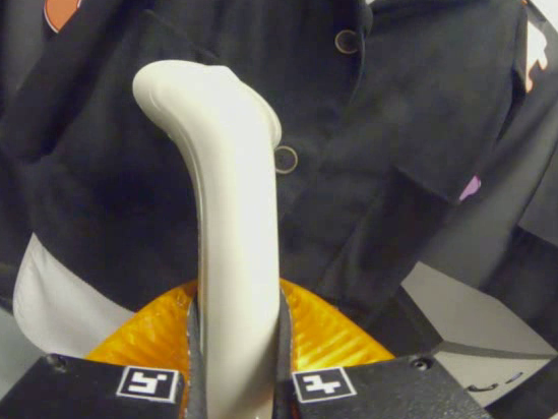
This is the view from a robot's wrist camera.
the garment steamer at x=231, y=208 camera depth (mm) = 123
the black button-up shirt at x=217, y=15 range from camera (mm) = 200
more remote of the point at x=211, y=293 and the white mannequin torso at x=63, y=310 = white mannequin torso at x=63, y=310
